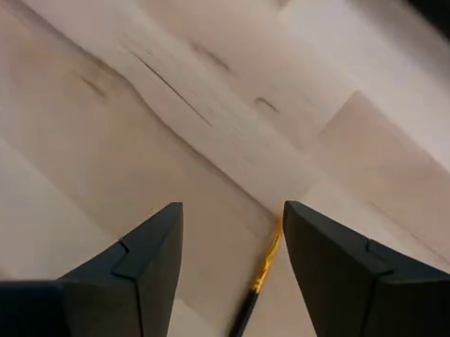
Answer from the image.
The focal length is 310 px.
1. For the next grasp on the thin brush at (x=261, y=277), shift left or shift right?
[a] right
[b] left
a
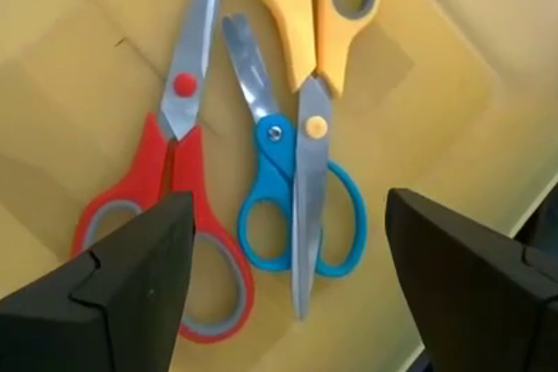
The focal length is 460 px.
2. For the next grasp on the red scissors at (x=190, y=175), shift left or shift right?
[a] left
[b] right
a
